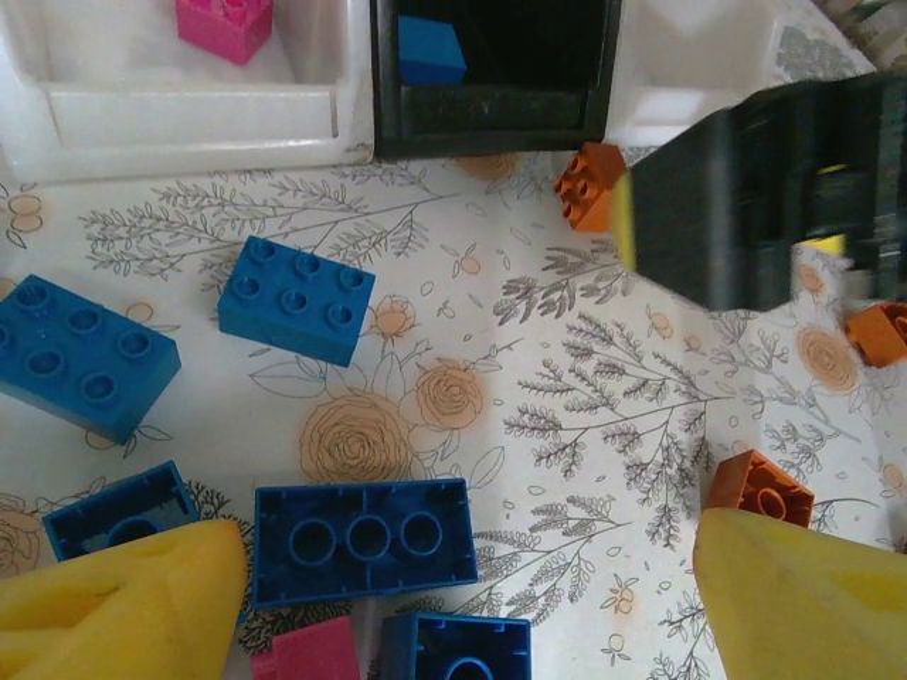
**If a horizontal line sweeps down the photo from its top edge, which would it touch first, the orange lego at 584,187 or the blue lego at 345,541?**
the orange lego

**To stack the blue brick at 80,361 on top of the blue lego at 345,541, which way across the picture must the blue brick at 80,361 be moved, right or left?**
right

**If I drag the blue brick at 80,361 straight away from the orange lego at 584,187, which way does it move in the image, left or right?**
left

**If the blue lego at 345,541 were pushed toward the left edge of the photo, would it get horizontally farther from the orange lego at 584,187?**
yes

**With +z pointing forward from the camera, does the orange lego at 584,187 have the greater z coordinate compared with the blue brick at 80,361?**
yes

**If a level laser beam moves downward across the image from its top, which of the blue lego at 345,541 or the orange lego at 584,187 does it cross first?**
the orange lego

